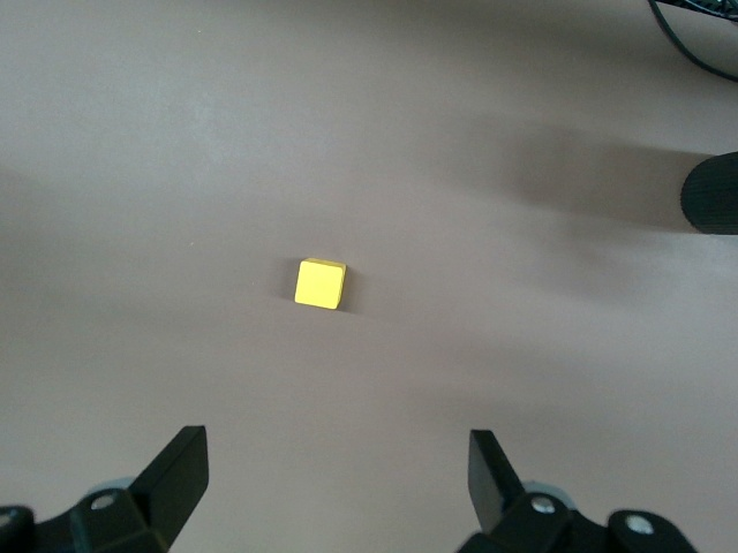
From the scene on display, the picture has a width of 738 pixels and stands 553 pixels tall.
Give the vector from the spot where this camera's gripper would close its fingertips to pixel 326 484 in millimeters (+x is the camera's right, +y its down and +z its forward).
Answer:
(-50, 220, 438)

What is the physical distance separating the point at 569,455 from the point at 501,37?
1.768ft

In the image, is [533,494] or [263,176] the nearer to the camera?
[533,494]

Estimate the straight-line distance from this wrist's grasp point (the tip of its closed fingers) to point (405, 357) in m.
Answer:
0.420

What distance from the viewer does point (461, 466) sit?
0.594 meters

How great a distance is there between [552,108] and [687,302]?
30.0 centimetres

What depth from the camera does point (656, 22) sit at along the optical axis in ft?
1.721

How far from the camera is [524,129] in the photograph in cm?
54.1

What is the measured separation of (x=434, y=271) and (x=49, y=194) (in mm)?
499

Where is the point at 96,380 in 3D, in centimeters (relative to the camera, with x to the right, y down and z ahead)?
(-36.8, 13.7, 59.1)

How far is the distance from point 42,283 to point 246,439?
1.101 ft

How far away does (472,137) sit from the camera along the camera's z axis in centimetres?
54.4

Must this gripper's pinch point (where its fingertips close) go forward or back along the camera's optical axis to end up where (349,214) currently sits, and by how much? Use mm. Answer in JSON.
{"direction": "forward", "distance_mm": 394}

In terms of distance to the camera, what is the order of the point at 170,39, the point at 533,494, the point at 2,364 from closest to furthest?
the point at 533,494 < the point at 170,39 < the point at 2,364

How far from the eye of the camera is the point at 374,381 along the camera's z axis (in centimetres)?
58.3

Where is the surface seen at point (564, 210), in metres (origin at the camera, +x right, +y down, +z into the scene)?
(0.239, -0.085, 0.552)

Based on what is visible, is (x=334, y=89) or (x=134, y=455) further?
(x=134, y=455)

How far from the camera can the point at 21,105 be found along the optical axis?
0.550 m

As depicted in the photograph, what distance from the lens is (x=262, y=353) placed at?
22.90 inches

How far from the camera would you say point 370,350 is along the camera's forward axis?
578mm

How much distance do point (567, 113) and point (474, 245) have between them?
0.640 ft

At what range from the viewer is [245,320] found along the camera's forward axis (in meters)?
0.577

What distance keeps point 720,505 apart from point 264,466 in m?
0.613

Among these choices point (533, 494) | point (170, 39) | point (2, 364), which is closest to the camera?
point (533, 494)

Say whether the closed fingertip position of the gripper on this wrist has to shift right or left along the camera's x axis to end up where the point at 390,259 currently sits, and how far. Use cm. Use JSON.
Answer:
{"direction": "right", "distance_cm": 3.4}

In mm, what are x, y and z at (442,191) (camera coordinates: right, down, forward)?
(87, -107, 552)

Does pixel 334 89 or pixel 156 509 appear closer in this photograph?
pixel 156 509
